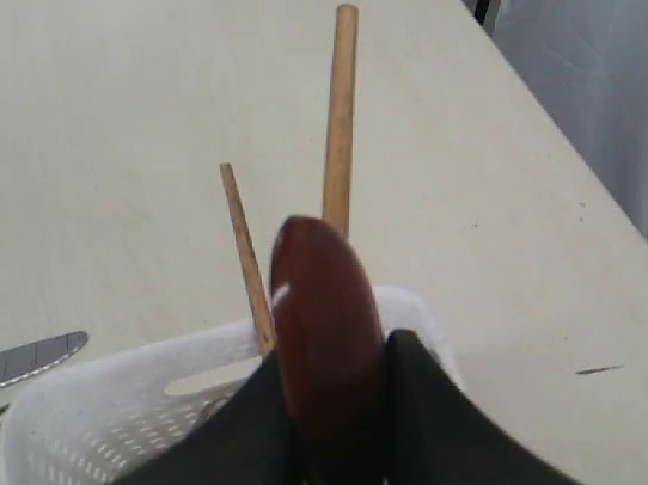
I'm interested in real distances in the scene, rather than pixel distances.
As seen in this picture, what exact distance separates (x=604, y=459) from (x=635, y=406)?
1.27 inches

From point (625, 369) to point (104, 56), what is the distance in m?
0.376

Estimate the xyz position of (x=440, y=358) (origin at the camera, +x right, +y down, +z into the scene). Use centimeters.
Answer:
(4.1, 4.1, 20.7)

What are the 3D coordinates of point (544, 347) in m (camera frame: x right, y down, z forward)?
(0.114, 0.054, 0.306)

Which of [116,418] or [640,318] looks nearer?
[116,418]

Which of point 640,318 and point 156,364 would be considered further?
point 640,318

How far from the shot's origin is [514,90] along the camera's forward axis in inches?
15.80

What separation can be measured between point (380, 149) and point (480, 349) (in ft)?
0.457

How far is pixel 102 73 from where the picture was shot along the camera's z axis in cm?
40.1

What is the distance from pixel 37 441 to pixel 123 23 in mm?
323

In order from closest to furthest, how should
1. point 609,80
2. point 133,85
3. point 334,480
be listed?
point 334,480, point 133,85, point 609,80

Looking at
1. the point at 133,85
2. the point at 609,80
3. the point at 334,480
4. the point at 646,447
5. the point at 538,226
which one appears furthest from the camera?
the point at 609,80

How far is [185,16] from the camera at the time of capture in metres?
0.433

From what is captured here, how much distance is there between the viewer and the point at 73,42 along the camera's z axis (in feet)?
1.366

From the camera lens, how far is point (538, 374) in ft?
0.980

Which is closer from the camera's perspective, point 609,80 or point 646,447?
point 646,447

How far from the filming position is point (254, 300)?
31.4 centimetres

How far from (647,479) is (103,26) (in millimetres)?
432

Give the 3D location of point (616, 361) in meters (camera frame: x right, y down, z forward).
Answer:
(0.149, 0.060, 0.302)

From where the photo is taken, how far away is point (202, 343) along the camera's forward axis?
21.0 centimetres

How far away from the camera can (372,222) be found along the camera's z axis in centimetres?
34.3

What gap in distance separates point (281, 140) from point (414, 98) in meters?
0.096

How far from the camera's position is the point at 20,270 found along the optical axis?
0.322m
